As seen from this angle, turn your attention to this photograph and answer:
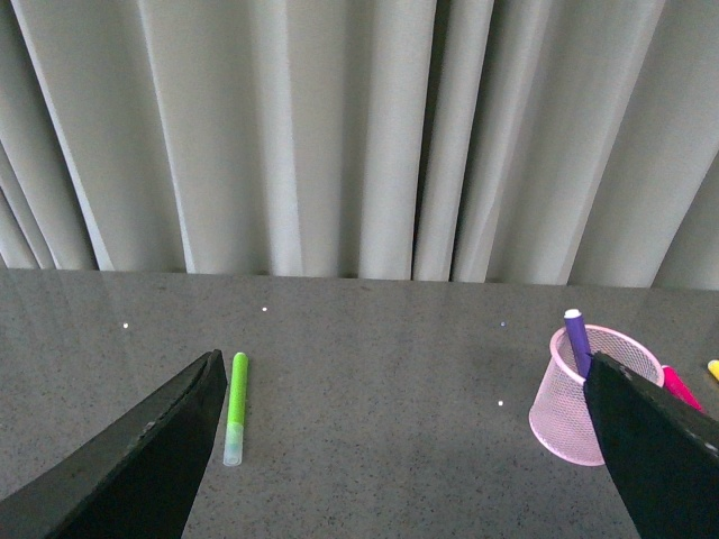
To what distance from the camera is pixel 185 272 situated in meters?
0.68

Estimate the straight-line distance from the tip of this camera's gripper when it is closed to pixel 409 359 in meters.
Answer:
0.42

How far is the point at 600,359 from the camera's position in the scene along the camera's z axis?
0.316ft

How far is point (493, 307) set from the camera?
0.61 m

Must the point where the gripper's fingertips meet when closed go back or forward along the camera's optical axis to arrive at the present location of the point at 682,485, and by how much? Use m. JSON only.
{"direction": "back", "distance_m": 0.029}

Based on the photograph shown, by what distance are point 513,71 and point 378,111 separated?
159 millimetres

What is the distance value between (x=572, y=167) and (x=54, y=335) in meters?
0.67

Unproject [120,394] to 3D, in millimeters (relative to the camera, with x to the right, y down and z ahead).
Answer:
(-240, 120, 449)

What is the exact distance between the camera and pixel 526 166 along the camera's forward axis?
61.5 cm

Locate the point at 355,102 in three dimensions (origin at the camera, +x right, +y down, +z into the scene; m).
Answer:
(-0.004, -0.213, 0.551)

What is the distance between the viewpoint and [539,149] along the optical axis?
0.60 metres

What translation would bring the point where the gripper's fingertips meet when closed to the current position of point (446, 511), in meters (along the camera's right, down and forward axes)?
(0.062, 0.170, 0.259)

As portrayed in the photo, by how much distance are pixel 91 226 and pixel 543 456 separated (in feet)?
2.00

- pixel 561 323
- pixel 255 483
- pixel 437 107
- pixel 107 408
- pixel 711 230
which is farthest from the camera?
pixel 711 230

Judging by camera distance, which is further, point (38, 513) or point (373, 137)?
point (373, 137)

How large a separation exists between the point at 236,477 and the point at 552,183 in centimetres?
52.7

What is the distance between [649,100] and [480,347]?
14.88 inches

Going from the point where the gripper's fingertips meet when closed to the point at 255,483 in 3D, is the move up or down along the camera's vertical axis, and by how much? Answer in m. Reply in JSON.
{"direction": "down", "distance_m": 0.152}

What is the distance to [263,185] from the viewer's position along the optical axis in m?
0.61

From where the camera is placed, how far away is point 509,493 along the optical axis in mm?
377

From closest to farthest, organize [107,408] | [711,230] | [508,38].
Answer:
[107,408] → [508,38] → [711,230]

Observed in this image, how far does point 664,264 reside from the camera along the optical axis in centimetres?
67.6

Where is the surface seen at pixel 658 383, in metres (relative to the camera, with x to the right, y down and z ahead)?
(0.243, 0.087, 0.360)

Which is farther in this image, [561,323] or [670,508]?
[561,323]

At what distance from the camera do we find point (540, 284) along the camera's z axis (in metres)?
0.68

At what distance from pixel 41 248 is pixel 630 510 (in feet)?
2.42

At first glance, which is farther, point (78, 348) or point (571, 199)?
point (571, 199)
